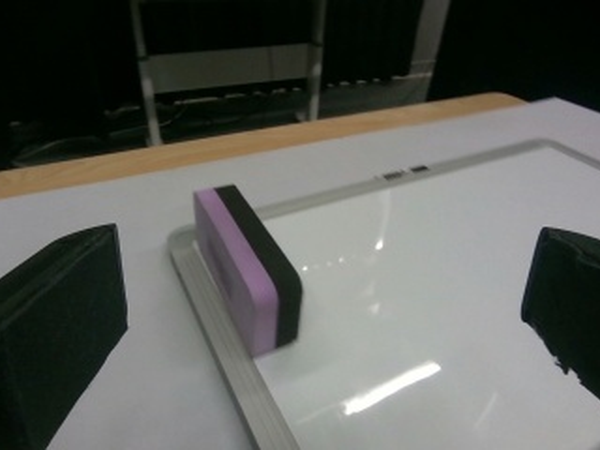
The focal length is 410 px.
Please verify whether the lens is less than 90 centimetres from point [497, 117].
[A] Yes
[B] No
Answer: A
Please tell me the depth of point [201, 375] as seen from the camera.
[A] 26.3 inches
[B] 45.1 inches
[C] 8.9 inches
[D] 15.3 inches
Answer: C
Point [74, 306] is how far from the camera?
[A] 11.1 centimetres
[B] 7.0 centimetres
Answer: B
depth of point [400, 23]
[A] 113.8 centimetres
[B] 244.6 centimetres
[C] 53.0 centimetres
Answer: B
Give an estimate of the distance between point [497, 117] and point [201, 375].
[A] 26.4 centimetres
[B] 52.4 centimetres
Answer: B
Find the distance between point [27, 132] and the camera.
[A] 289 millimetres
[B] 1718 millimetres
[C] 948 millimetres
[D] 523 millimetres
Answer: B
